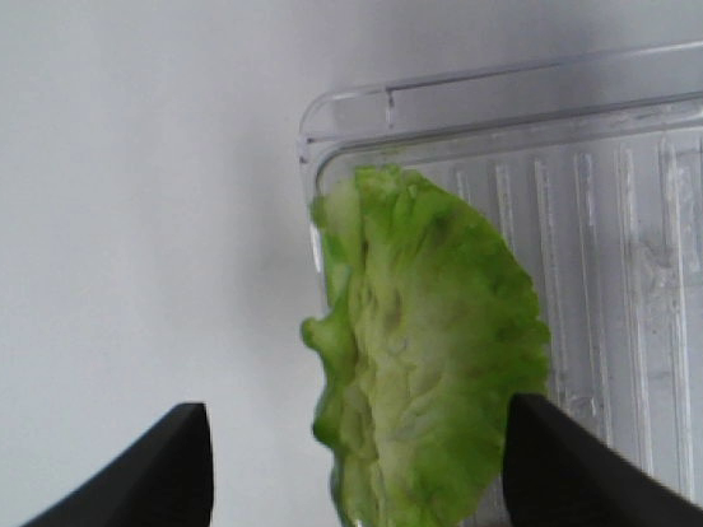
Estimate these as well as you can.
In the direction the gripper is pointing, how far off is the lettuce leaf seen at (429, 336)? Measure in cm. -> The gripper's remaining advance to be level with the lettuce leaf seen at (429, 336) is 5.7 cm.
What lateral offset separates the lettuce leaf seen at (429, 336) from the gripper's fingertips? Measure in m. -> Laterally, the lettuce leaf seen at (429, 336) lies away from the gripper tips by 0.022 m right.
